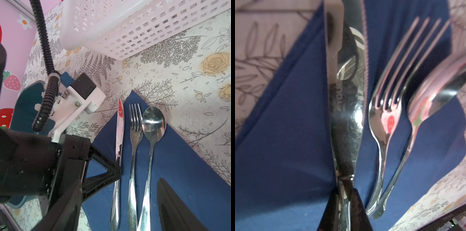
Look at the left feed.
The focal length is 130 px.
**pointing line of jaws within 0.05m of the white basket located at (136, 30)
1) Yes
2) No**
2

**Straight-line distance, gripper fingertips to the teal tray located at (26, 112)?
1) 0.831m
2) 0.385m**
2

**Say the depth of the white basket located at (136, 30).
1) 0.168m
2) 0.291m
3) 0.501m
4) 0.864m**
1

